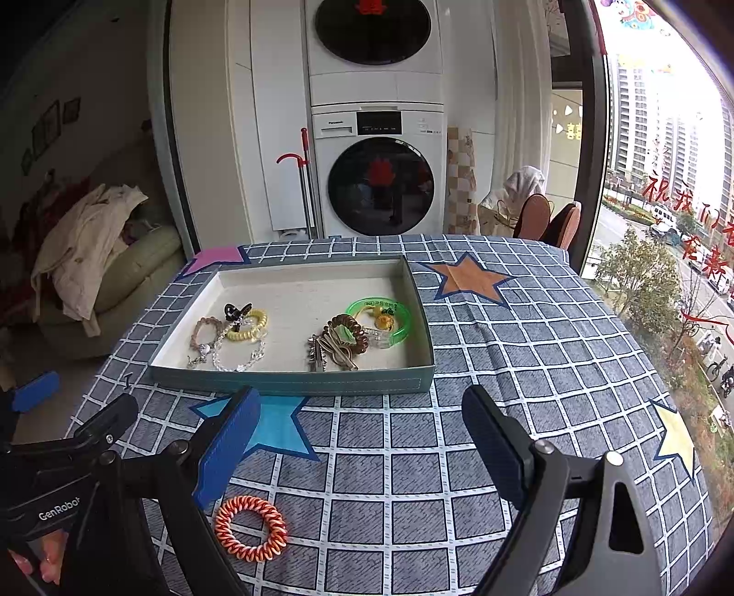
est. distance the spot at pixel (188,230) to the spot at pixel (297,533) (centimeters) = 124.9
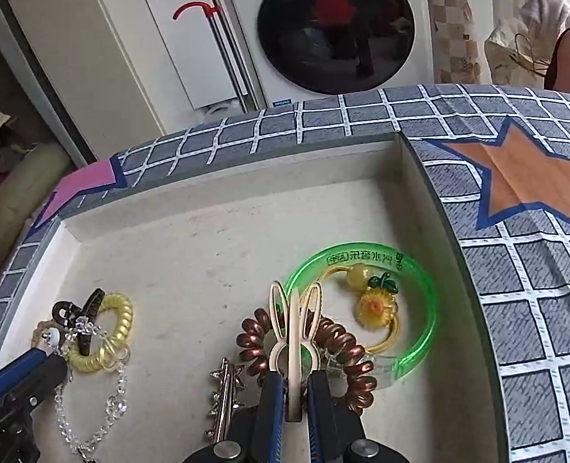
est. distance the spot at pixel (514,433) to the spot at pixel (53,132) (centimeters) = 127.7
